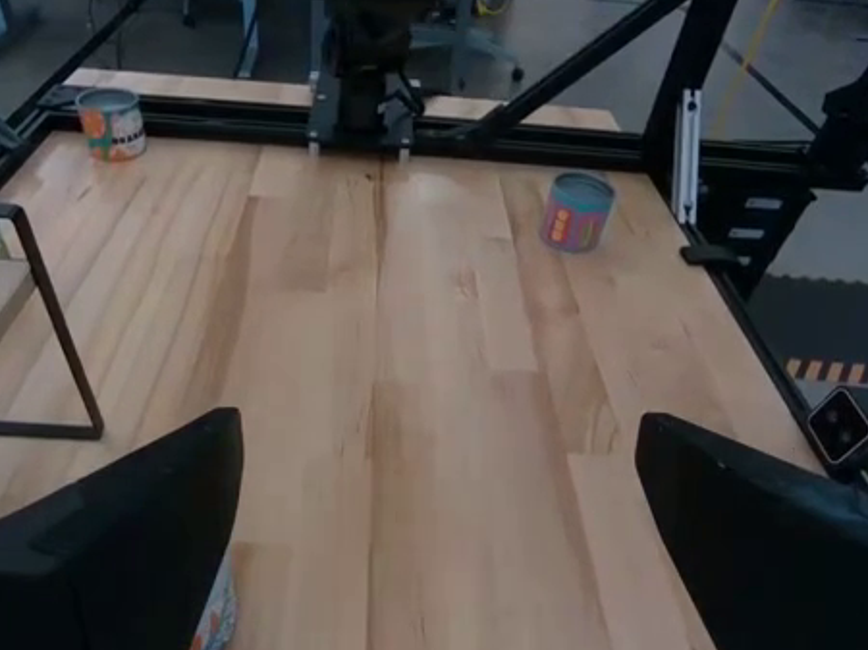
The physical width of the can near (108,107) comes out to 6 cm.
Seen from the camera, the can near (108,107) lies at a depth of 67 cm.
